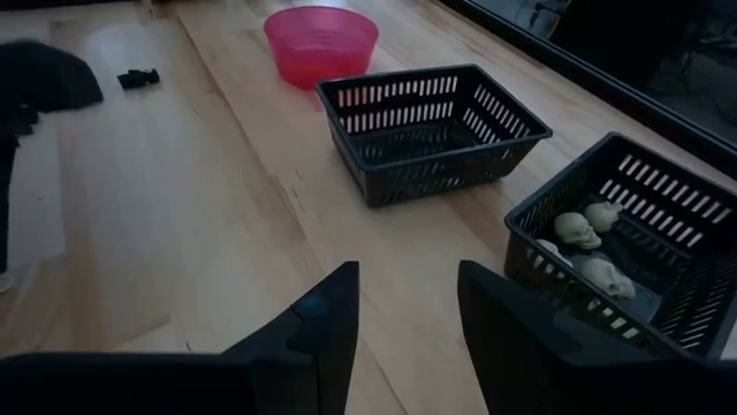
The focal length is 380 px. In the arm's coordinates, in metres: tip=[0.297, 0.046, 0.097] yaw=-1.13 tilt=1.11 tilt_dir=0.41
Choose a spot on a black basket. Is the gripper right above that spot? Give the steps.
Black basket: pixel (435, 133)
Where the gripper would land: (376, 396)
Offset right in the image ≈ 0.056 m
Offset up in the image ≈ 0.230 m
Image right, in the arm's axes = (cos(yaw), sin(yaw)) = (cos(-1.13), sin(-1.13)) = (0.427, -0.904)
Image up, in the arm's axes = (-sin(yaw), cos(yaw)) = (0.904, 0.427)
Move = offset right × image right + offset up × image up = 0.056 × (0.427, -0.904) + 0.230 × (0.904, 0.427) = (0.232, 0.048) m
New position = tip + move = (0.297, 0.046) + (0.232, 0.048) = (0.529, 0.094) m
Length of the move = √(0.232² + 0.048²) = 0.237 m
Lined up (within 0.02 m)? 0.237 ≥ 0.02, so no
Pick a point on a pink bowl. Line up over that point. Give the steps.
Pink bowl: pixel (320, 36)
Where the gripper would land: (376, 396)
Offset right in the image ≈ -0.066 m
Offset up in the image ≈ 0.382 m
Image right, in the arm's axes = (cos(yaw), sin(yaw)) = (cos(-1.13), sin(-1.13)) = (0.427, -0.904)
Image up, in the arm's axes = (-sin(yaw), cos(yaw)) = (0.904, 0.427)
Move = offset right × image right + offset up × image up = -0.066 × (0.427, -0.904) + 0.382 × (0.904, 0.427) = (0.317, 0.223) m
New position = tip + move = (0.297, 0.046) + (0.317, 0.223) = (0.614, 0.269) m
Length of the move = √(0.317² + 0.223²) = 0.388 m
Lined up to begin with (within 0.02 m)? 0.388 ≥ 0.02, so no
